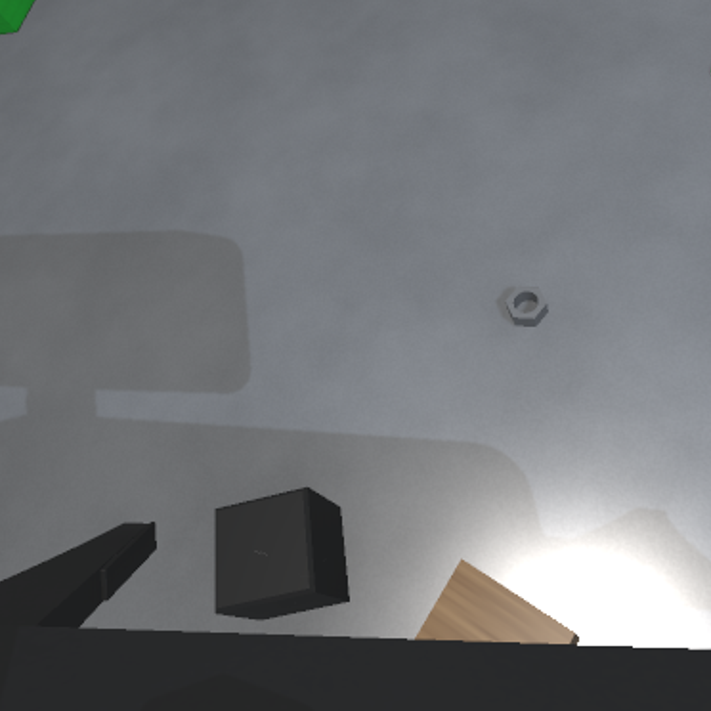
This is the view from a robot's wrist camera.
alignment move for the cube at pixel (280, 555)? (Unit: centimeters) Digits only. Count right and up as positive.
[-3.4, -0.9]
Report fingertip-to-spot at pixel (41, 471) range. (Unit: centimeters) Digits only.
13.4
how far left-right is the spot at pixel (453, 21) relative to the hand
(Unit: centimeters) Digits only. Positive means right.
0.5
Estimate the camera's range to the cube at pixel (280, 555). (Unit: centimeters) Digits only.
14.0
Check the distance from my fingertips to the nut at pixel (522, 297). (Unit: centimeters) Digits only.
7.7
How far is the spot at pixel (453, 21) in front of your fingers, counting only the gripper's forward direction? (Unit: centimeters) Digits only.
13.5
